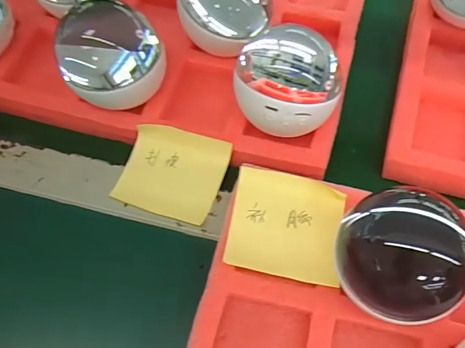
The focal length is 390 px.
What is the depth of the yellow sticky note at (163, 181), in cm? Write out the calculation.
Opposite edges: (129, 157), (220, 188)
True size ≈ 7.2 cm
Size in the image = √((220 − 129)² + (188 − 157)²) = 96 px
Depth = focal length × true size / size in the image = 390 × 7.2 / 96 = 29.2 cm
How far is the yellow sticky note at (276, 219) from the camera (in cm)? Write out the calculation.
Opposite edges: (231, 215), (335, 235)
True size ≈ 7.2 cm
Size in the image = √((335 − 231)² + (235 − 215)²) = 106 px
Depth = focal length × true size / size in the image = 390 × 7.2 / 106 = 26.5 cm
